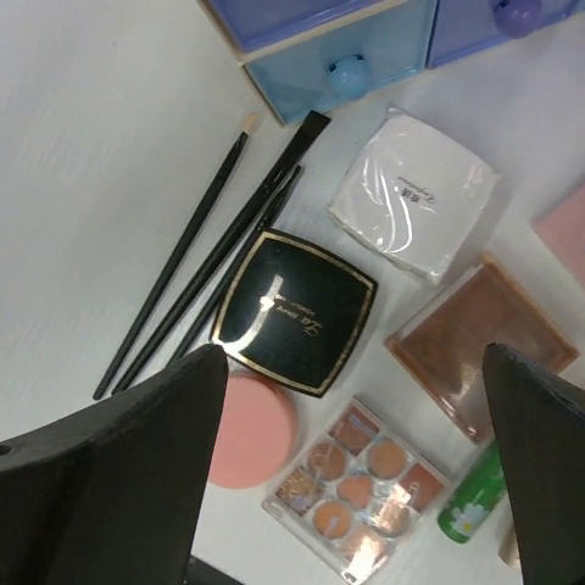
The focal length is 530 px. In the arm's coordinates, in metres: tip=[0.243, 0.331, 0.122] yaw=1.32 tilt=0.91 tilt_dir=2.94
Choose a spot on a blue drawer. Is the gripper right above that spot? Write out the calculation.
Blue drawer: at (384, 39)
Where the gripper would land: (367, 332)
Offset right in the picture ≈ 0.009 m
Offset up in the picture ≈ 0.117 m
Picture right, in the arm's axes = (cos(yaw), sin(yaw)) = (cos(1.32), sin(1.32)) = (0.248, 0.969)
Picture up, in the arm's axes = (-sin(yaw), cos(yaw)) = (-0.969, 0.248)
Move = offset right × picture right + offset up × picture up = 0.009 × (0.248, 0.969) + 0.117 × (-0.969, 0.248) = (-0.111, 0.038) m
Target = tip + move = (0.243, 0.331) + (-0.111, 0.038) = (0.132, 0.369) m
Length of the move = √((-0.111)² + 0.038²) = 0.117 m
Lined up (within 0.02 m)? 0.117 ≥ 0.02, so no
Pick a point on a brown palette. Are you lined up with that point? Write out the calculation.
Brown palette: at (355, 494)
Where the gripper would land: (367, 332)
Offset right in the picture ≈ -0.005 m
Offset up in the picture ≈ -0.080 m
Picture right, in the arm's axes = (cos(yaw), sin(yaw)) = (cos(1.32), sin(1.32)) = (0.248, 0.969)
Picture up, in the arm's axes = (-sin(yaw), cos(yaw)) = (-0.969, 0.248)
Move = offset right × picture right + offset up × picture up = -0.005 × (0.248, 0.969) + (-0.080) × (-0.969, 0.248) = (0.076, -0.025) m
Target = tip + move = (0.243, 0.331) + (0.076, -0.025) = (0.319, 0.306) m
Length of the move = √(0.076² + (-0.025)²) = 0.080 m
Lined up (within 0.02 m)? 0.080 ≥ 0.02, so no
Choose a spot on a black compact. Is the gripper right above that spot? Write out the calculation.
Black compact: at (294, 311)
Where the gripper would land: (367, 332)
Offset right in the picture ≈ -0.034 m
Offset up in the picture ≈ 0.010 m
Picture right, in the arm's axes = (cos(yaw), sin(yaw)) = (cos(1.32), sin(1.32)) = (0.248, 0.969)
Picture up, in the arm's axes = (-sin(yaw), cos(yaw)) = (-0.969, 0.248)
Move = offset right × picture right + offset up × picture up = -0.034 × (0.248, 0.969) + 0.010 × (-0.969, 0.248) = (-0.018, -0.030) m
Target = tip + move = (0.243, 0.331) + (-0.018, -0.030) = (0.225, 0.301) m
Length of the move = √((-0.018)² + (-0.030)²) = 0.035 m
Lined up (within 0.02 m)? 0.035 ≥ 0.02, so no
